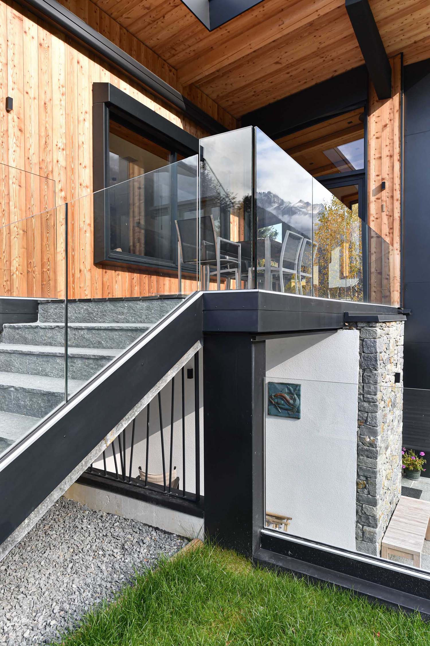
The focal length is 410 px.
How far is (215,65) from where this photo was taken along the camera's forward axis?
226 inches

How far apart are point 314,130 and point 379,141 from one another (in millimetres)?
1315

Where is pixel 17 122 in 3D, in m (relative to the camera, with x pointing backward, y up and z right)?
(-3.75, 1.83, -1.80)

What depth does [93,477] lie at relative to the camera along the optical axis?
3.41 metres

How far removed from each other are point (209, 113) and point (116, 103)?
2.59 metres

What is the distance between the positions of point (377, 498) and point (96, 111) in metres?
4.75

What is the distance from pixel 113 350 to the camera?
2.18 m

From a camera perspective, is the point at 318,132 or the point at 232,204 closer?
the point at 232,204

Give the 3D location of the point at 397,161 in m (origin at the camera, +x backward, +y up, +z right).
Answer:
(-5.81, 2.29, 2.58)

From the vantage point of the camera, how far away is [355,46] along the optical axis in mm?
5598

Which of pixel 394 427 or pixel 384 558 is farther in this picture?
pixel 394 427

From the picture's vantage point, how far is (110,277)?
3365 mm

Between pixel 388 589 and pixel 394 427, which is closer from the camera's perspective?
pixel 388 589

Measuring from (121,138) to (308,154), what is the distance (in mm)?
3723

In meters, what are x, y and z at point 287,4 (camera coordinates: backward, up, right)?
(-4.82, 3.74, 0.85)

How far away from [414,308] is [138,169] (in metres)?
4.17

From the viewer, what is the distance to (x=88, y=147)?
445 cm

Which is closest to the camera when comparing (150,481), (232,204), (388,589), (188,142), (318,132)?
(388,589)

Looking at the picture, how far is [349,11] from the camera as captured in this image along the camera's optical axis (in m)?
4.67

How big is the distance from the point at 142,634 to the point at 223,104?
7.16 meters

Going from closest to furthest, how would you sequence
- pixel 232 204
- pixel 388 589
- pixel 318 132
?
pixel 388 589
pixel 232 204
pixel 318 132

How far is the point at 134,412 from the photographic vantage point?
2.26 m

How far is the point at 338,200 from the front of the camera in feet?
13.6
